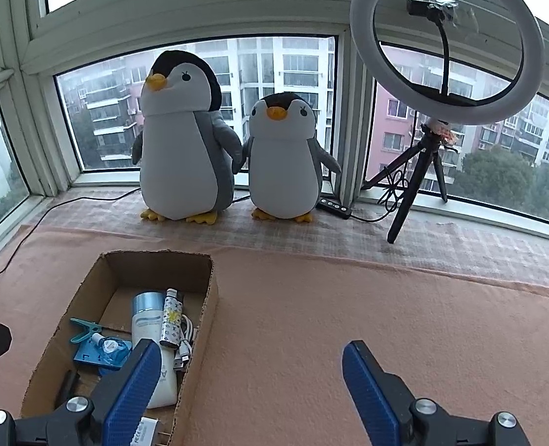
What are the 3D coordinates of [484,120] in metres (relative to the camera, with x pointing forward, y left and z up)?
(0.334, -0.295, 0.153)

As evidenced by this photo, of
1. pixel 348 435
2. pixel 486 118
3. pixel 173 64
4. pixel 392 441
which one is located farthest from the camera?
pixel 173 64

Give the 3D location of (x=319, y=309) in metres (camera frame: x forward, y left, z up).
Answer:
(0.375, -0.058, -0.109)

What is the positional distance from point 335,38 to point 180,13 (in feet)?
0.844

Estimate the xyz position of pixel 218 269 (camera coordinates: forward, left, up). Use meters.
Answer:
(0.434, 0.082, -0.067)

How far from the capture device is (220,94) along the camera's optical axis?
482 millimetres

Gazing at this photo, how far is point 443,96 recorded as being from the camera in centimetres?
35.9

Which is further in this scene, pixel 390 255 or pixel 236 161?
pixel 236 161

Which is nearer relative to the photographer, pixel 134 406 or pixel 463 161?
pixel 134 406

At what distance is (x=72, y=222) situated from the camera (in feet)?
1.809

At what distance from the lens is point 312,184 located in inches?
19.44

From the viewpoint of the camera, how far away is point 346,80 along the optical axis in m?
0.458

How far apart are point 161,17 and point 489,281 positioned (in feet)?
2.277

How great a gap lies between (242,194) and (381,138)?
0.977 ft

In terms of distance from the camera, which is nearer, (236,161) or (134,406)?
(134,406)

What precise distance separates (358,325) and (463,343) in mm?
153

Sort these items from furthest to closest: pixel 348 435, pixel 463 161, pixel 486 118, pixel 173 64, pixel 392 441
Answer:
pixel 463 161, pixel 173 64, pixel 486 118, pixel 348 435, pixel 392 441

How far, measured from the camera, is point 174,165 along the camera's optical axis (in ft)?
1.575

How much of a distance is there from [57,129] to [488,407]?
97.2cm

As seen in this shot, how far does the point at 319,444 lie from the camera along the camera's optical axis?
235 mm

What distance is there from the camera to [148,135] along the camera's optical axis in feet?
1.543

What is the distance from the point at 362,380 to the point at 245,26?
51.3cm

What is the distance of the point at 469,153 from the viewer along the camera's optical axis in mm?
517
